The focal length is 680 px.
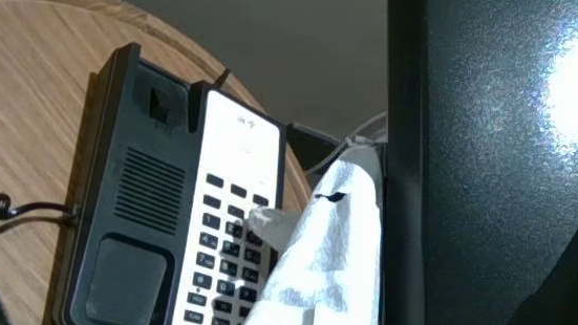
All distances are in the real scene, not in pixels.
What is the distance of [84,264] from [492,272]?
38.5cm

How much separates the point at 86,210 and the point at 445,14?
0.386 meters

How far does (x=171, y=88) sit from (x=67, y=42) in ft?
0.272

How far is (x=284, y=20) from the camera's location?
2.510 ft

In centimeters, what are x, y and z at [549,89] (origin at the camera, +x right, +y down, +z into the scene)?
(4.2, -1.2, 10.6)

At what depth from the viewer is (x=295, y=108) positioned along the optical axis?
0.931 metres

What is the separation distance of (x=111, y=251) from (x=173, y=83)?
0.146 m

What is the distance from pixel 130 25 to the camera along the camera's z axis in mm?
600

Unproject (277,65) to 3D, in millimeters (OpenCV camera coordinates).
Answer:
(-9, -114, 838)

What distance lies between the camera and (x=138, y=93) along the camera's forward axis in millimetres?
520

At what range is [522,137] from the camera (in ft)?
0.338

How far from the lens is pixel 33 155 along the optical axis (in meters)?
0.490

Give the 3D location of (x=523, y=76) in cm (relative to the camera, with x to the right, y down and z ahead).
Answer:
(3.8, -1.4, 10.7)

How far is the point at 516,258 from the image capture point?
0.096 m

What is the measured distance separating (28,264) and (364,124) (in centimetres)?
61.0

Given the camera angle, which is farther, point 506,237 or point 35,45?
point 35,45

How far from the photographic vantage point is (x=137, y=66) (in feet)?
1.700

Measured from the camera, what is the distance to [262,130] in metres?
0.578

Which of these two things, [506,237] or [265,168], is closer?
[506,237]
